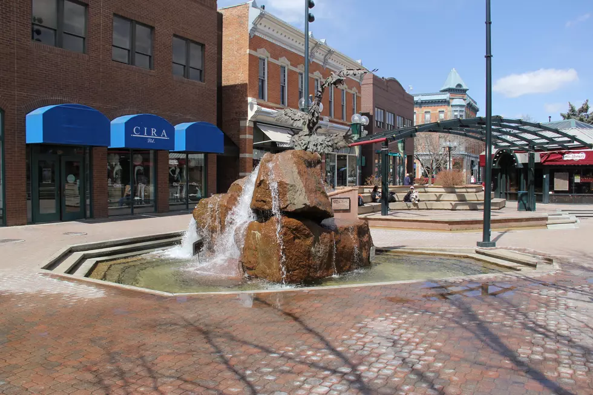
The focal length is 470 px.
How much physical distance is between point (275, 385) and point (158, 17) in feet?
61.7

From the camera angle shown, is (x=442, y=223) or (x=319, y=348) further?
(x=442, y=223)

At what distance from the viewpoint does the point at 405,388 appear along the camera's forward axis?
3994mm

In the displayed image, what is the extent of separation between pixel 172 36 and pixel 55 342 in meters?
17.7

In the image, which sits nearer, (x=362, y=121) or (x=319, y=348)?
(x=319, y=348)

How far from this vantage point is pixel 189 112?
832 inches

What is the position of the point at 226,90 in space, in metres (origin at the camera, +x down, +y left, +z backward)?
(-5.81, 3.79, -25.61)

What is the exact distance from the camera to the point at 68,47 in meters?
16.1

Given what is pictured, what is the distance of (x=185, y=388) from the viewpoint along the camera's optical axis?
397 centimetres

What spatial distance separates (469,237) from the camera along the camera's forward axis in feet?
46.9

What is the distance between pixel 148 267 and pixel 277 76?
19111 millimetres

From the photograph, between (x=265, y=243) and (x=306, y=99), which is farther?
(x=306, y=99)

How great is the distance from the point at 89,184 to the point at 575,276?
1512 cm

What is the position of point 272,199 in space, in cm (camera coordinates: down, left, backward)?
(4, 44, -875)

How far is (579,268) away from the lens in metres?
9.08

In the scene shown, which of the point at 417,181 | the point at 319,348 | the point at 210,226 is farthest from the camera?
the point at 417,181

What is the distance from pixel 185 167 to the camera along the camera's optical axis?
21.5m

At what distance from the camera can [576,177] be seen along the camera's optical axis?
2839 centimetres

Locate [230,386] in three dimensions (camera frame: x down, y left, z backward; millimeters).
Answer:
(1608, 563, -4008)

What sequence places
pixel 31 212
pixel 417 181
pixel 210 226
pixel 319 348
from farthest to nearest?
pixel 417 181
pixel 31 212
pixel 210 226
pixel 319 348

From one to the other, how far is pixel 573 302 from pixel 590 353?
2.10 metres

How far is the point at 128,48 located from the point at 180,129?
3.63m

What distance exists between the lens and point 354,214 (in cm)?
1483
